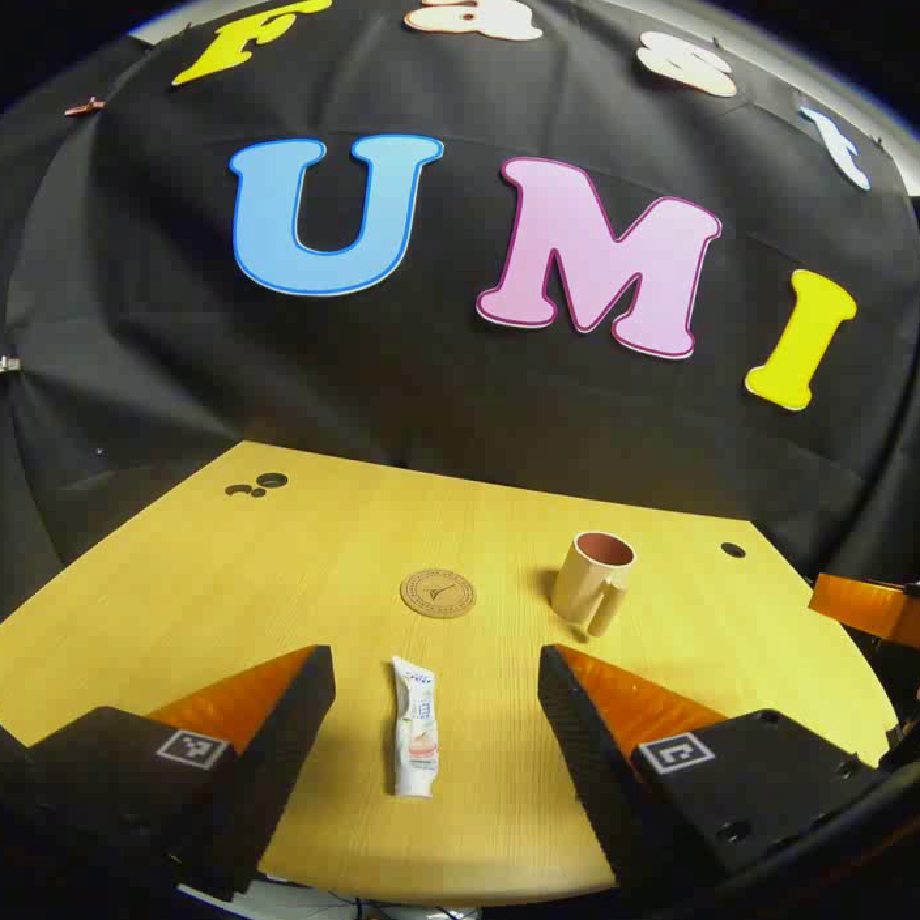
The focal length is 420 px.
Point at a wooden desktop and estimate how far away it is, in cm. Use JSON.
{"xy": [233, 590], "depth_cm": 42.0}
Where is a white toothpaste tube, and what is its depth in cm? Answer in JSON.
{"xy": [416, 727], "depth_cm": 28.0}
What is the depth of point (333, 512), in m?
0.61
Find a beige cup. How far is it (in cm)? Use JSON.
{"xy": [593, 579], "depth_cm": 43.3}
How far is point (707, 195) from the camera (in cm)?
41.7
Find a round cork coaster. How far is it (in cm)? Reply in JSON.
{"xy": [438, 592], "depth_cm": 48.5}
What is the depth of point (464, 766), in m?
0.27
